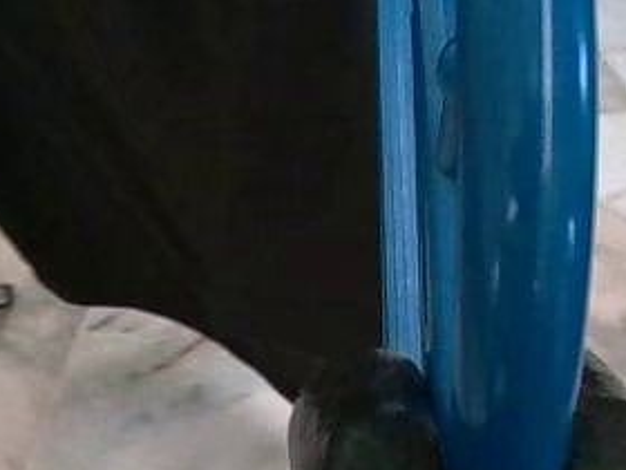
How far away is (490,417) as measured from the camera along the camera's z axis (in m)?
0.061

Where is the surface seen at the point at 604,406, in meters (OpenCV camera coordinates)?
(0.023, 0.013, 0.069)

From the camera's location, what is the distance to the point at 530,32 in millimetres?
62

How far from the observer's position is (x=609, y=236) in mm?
967

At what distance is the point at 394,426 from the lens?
68 mm

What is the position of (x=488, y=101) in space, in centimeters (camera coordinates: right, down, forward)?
(1.2, -0.9, 6.3)

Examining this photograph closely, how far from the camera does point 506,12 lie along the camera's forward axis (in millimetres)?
63

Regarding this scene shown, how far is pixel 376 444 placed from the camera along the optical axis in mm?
66

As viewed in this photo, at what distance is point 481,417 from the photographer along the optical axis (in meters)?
0.061

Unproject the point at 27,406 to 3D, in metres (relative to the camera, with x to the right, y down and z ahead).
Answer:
(-0.289, 0.174, 0.906)

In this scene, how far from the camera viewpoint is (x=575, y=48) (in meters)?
0.062

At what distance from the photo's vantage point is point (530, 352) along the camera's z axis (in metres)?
0.059
